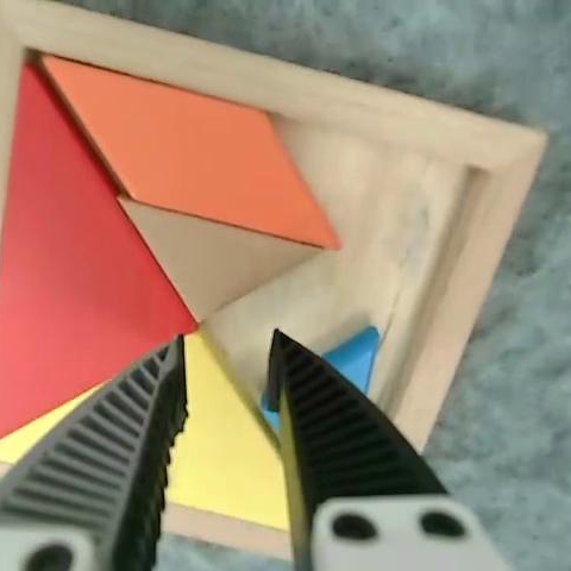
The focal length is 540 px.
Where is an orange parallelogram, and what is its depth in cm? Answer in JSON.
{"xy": [187, 156], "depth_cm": 11.7}
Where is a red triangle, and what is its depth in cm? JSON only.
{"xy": [68, 274], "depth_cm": 12.7}
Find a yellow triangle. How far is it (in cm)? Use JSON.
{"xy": [223, 465], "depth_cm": 14.3}
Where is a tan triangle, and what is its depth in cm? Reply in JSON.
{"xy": [211, 255], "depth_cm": 12.3}
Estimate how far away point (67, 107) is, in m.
0.12
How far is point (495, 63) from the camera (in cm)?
11.9
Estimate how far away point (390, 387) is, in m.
0.14
